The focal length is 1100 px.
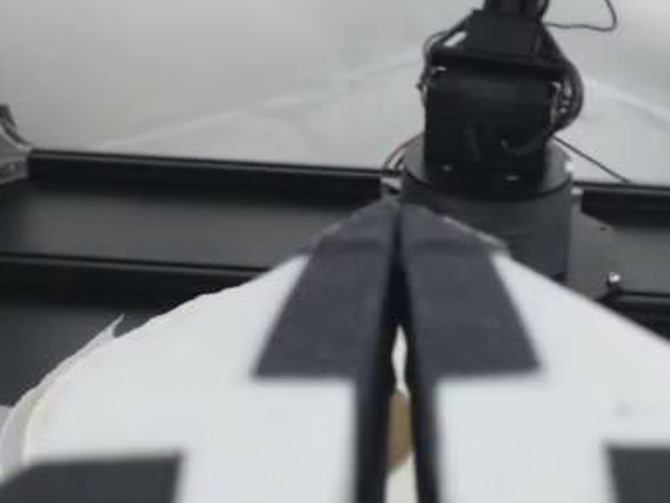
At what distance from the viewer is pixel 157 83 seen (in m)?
0.936

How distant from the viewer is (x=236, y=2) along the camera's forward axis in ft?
2.936

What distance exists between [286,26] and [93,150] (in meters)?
0.202

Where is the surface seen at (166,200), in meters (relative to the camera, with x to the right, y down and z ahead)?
(-0.133, -0.041, 0.879)

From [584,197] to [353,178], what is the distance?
184 millimetres

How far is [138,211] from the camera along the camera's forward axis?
0.865 meters

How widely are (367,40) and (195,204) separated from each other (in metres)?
0.199

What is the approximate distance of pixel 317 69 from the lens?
92.7 cm

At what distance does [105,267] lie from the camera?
75.4cm

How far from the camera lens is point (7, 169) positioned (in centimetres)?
89.9

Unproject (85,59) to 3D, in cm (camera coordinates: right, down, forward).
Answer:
(-20.9, -16.1, 92.6)

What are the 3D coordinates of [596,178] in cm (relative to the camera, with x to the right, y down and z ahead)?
(21.8, -6.1, 90.4)

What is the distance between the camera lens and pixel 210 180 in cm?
89.3

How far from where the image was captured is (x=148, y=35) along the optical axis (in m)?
0.913

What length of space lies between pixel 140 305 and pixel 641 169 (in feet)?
1.446

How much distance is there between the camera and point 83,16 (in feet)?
2.970

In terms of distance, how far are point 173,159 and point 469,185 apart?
0.967ft

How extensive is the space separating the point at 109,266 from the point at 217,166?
16.7 centimetres
